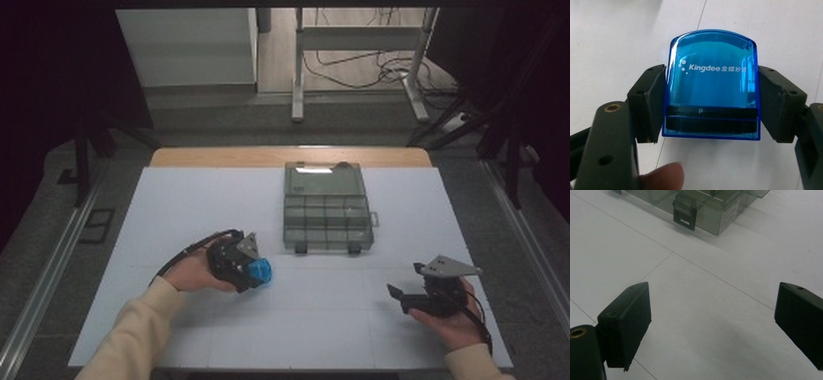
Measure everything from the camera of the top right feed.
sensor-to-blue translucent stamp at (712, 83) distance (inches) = 4
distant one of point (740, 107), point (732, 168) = point (732, 168)
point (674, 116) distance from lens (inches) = 4
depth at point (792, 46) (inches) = 5
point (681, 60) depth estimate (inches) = 4
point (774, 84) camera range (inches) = 3
